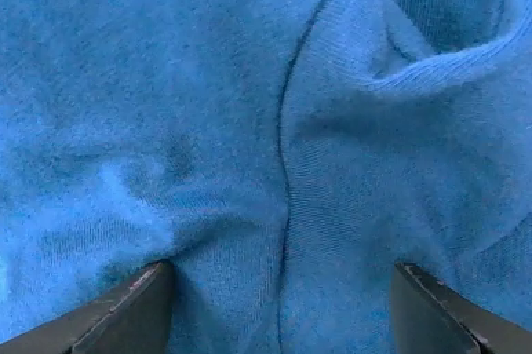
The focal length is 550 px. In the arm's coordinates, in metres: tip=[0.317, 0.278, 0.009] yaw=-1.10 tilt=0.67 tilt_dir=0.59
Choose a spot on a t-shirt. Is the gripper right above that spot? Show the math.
T-shirt: pixel (298, 146)
Spot straight below the gripper: (279, 274)
Error right in the image ≈ 0.007 m
Error up in the image ≈ 0.037 m
Image right, in the arm's axes = (cos(yaw), sin(yaw)) = (cos(-1.10), sin(-1.10)) = (0.454, -0.891)
Image up, in the arm's axes = (-sin(yaw), cos(yaw)) = (0.891, 0.454)
Move = error right × image right + error up × image up = 0.007 × (0.454, -0.891) + 0.037 × (0.891, 0.454) = (0.036, 0.011) m
Target = tip + move = (0.317, 0.278) + (0.036, 0.011) = (0.353, 0.289) m
Length of the move = √(0.036² + 0.011²) = 0.038 m
Lined up (within 0.02 m)? 0.038 ≥ 0.02, so no
